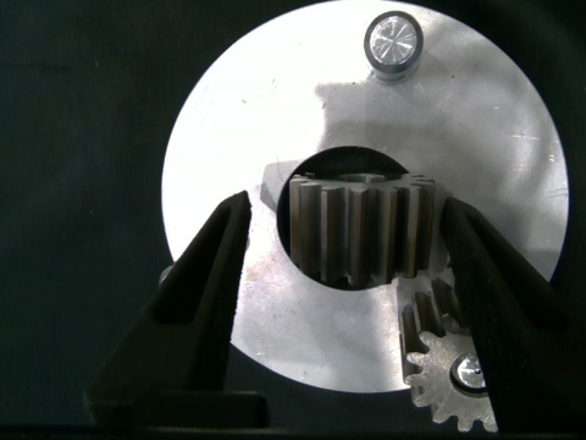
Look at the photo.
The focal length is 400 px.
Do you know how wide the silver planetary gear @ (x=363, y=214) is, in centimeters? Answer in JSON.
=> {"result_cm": 4}
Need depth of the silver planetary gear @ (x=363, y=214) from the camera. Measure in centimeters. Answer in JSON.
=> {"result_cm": 11}
